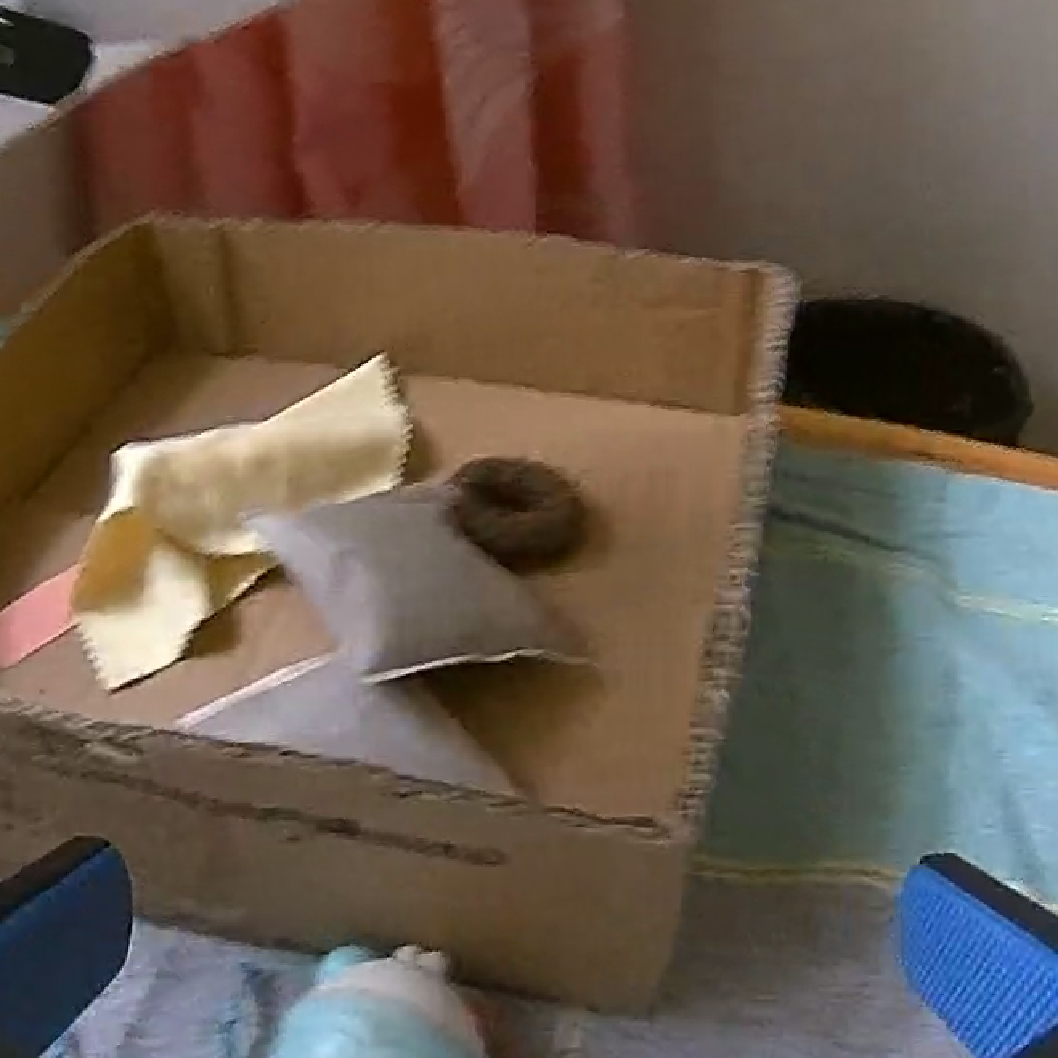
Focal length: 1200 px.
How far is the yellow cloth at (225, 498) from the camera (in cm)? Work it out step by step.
Real size: about 5.3 cm
Endpoints: (175, 435), (278, 565)
Size in pixels = sqrt((278 - 175)^2 + (565 - 435)^2) = 166 px
Distance = focal length * real size / size in pixels = 1200 * 5.3 / 166 = 38.3 cm
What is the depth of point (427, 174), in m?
0.748
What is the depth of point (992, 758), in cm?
33.4
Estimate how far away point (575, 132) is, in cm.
83.5
